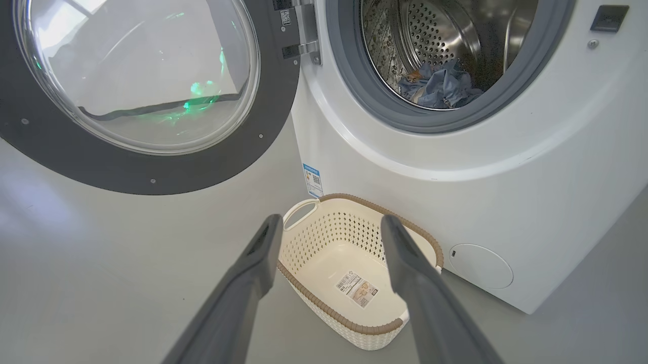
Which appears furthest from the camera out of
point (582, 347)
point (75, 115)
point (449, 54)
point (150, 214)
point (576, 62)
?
point (150, 214)

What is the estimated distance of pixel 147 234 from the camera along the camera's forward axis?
2.260 ft

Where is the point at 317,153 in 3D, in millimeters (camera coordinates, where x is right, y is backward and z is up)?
(-13, -589, 64)

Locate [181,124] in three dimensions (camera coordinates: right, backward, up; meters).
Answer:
(-0.219, -0.382, 0.087)

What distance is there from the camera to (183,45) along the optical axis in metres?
0.330

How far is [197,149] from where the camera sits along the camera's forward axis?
41.2cm

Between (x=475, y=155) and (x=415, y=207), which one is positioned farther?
(x=415, y=207)

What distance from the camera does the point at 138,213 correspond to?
0.773 m

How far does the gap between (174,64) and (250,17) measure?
0.129 metres

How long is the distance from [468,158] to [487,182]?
0.042 meters

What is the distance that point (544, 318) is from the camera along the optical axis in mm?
408

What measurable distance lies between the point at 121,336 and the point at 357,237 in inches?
20.22

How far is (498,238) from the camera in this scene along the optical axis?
1.213 ft

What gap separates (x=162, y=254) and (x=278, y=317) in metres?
0.370

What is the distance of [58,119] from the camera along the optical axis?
30.3 centimetres

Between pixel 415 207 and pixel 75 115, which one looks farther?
pixel 415 207

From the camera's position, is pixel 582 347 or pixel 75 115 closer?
pixel 75 115

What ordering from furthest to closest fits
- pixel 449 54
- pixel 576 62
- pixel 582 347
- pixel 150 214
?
1. pixel 150 214
2. pixel 449 54
3. pixel 582 347
4. pixel 576 62

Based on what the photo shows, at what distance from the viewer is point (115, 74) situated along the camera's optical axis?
1.016 feet

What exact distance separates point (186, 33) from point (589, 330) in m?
0.770

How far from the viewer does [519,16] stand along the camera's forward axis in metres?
0.476

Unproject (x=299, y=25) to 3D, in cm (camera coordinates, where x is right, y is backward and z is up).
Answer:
(-3.9, -41.2, 26.1)

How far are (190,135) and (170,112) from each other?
1.75 inches
